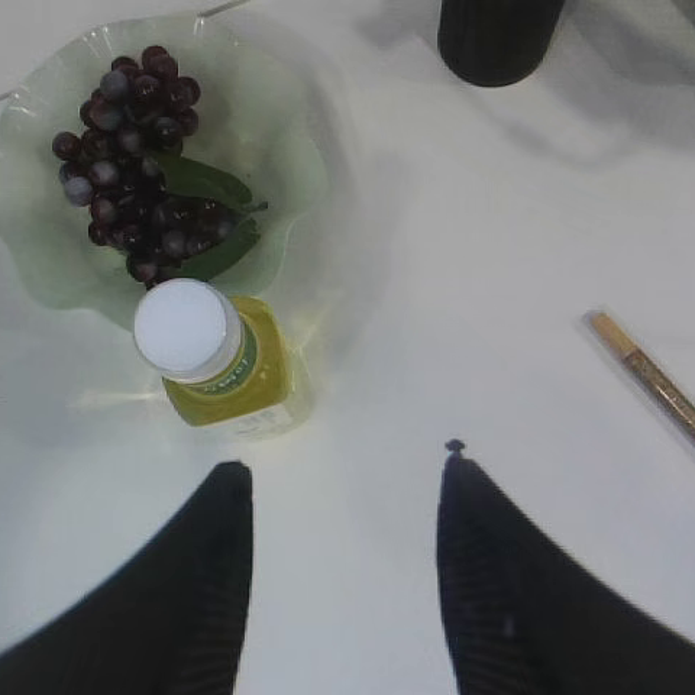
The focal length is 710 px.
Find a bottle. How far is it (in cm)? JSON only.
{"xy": [217, 348], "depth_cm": 27.9}
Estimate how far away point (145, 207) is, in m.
0.457
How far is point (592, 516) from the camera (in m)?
0.447
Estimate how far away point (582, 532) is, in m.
0.445
